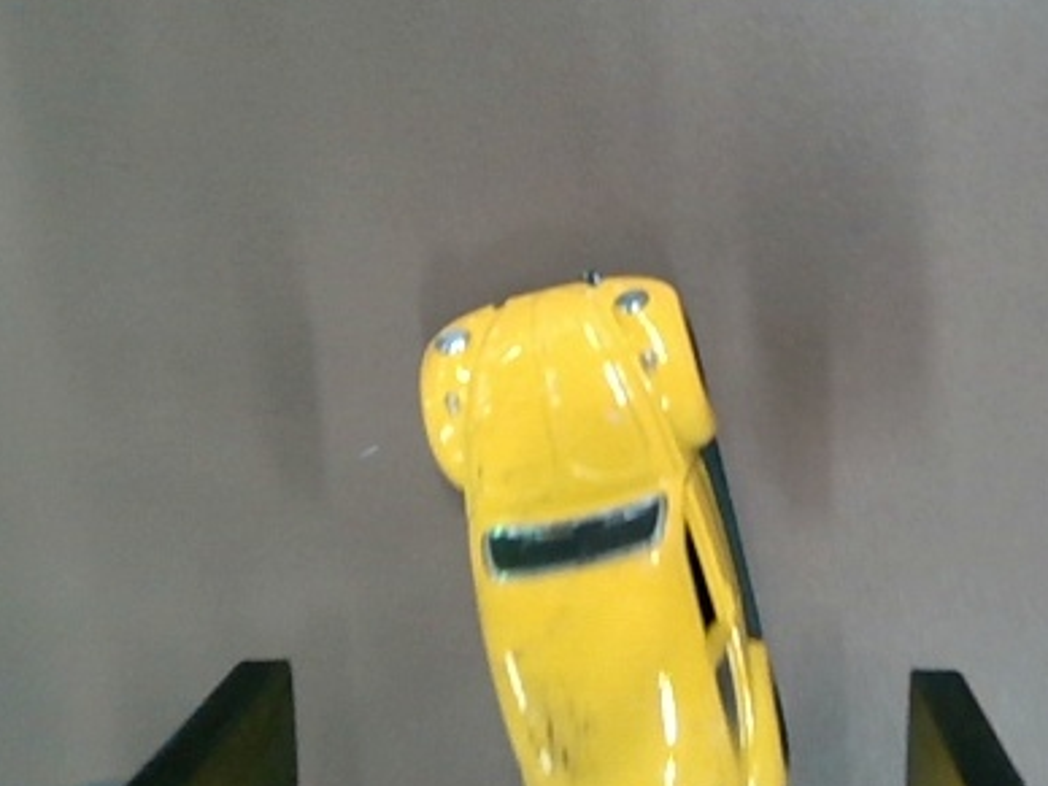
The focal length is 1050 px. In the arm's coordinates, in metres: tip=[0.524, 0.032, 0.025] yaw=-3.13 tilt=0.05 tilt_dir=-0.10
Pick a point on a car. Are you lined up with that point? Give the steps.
Car: pixel (600, 565)
Where the gripper would land: (611, 685)
Offset right in the image ≈ -0.002 m
Offset up in the image ≈ 0.019 m
Image right, in the arm's axes = (cos(yaw), sin(yaw)) = (cos(-3.13), sin(-3.13)) = (-1.000, -0.012)
Image up, in the arm's axes = (-sin(yaw), cos(yaw)) = (0.012, -1.000)
Move = offset right * image right + offset up * image up = -0.002 * (-1.000, -0.012) + 0.019 * (0.012, -1.000) = (0.002, -0.019) m
New position = tip + move = (0.524, 0.032) + (0.002, -0.019) = (0.526, 0.013) m
Length of the move = sqrt(0.002^2 + (-0.019)^2) = 0.019 m
Lined up (within 0.02 m)? 0.019 < 0.02, so yes
